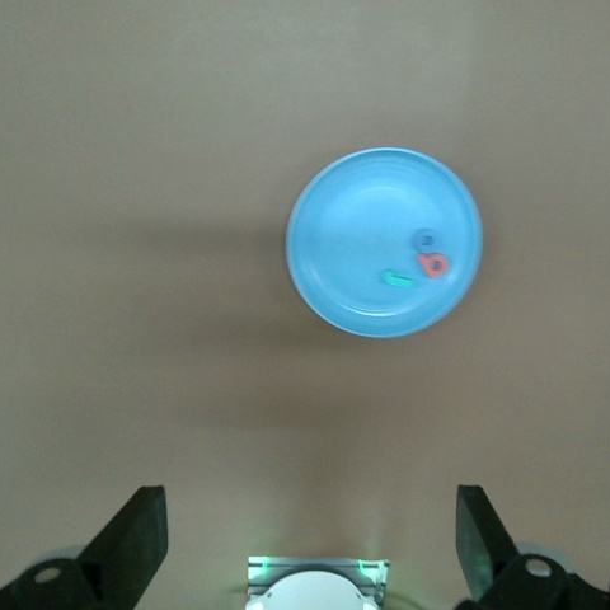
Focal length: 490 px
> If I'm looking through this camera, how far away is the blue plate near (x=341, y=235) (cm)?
Approx. 51.5 cm.
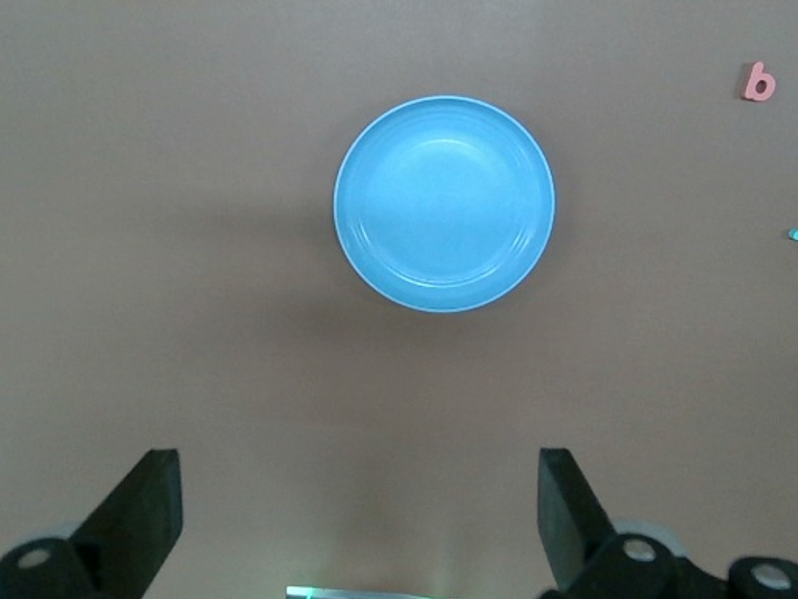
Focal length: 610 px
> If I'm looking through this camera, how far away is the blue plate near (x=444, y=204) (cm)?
Approx. 56.1 cm.
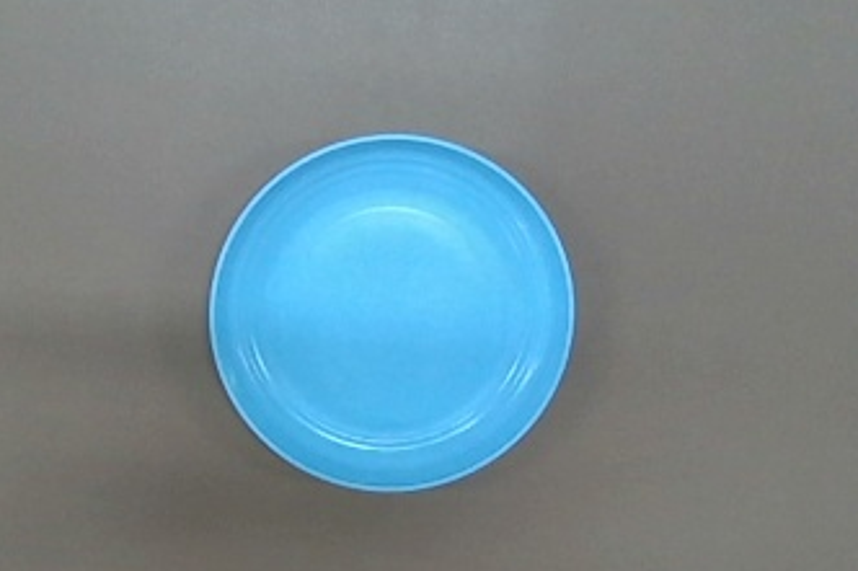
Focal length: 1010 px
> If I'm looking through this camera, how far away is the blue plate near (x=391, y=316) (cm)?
Approx. 56.2 cm.
